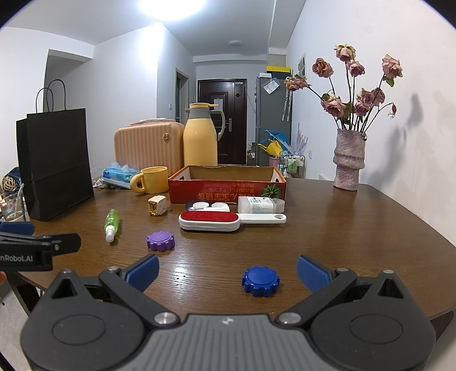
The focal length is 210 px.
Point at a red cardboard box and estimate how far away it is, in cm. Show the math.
Pixel: (209, 183)
Edges: (168, 184), (286, 184)
Size in pixels = 286 - 168 = 118 px
Actual size ≈ 32.3 cm
Depth = focal length × actual size / size in pixels = 210 × 32.3 / 118 = 57.5 cm
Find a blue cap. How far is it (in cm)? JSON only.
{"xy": [260, 281], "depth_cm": 27.8}
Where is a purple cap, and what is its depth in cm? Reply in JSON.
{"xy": [160, 241], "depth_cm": 37.1}
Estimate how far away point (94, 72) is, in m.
2.541
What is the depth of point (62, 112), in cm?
47.1
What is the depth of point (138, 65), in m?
2.491
